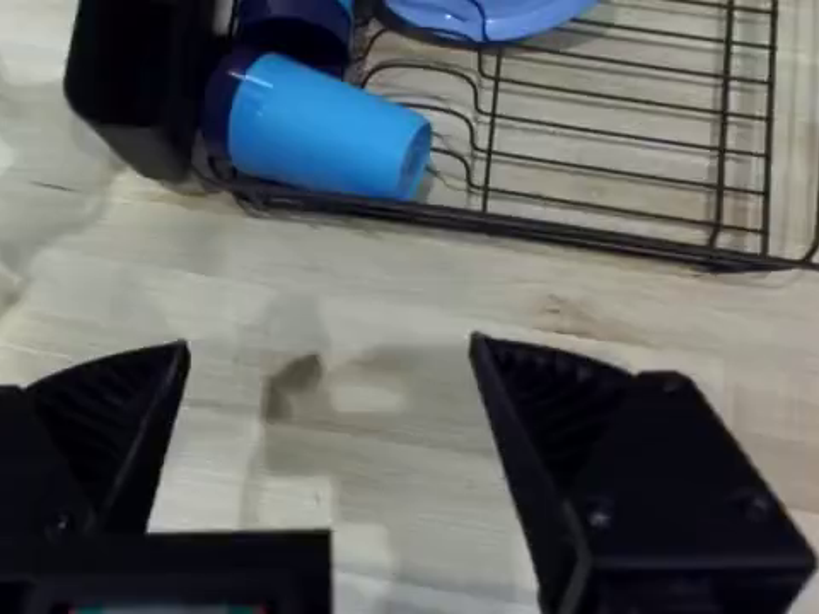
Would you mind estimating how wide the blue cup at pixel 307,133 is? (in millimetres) 62 mm
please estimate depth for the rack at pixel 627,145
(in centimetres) 44.9 cm
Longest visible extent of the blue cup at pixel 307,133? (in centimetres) 13.3 cm
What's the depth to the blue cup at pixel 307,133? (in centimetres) 34.8 cm
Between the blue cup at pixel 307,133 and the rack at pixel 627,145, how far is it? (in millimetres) 250 mm
